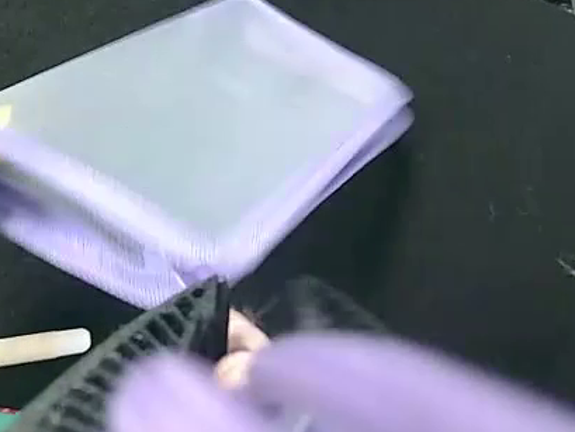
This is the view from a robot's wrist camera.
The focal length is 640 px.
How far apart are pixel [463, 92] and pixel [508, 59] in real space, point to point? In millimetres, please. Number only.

42

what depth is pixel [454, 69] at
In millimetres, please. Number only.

398

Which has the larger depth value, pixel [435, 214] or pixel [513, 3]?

pixel [513, 3]

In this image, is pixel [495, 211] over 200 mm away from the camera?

yes

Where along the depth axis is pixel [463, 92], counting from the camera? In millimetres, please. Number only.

394

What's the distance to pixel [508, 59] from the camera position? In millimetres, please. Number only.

407

